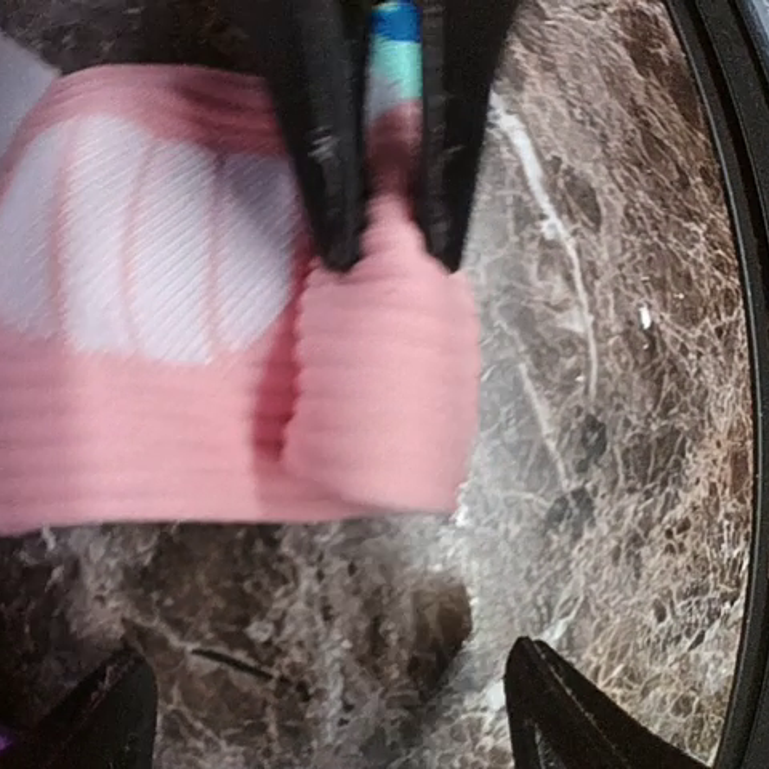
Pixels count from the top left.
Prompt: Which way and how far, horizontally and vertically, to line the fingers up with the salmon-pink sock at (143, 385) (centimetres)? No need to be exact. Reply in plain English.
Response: It needs 3 cm to the left and 5 cm up.

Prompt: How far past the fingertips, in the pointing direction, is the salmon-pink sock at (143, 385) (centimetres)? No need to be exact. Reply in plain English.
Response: 2 cm more.

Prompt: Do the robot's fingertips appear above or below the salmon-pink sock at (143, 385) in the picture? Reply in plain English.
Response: The robot's fingertips appear below the salmon-pink sock at (143, 385) in the picture.

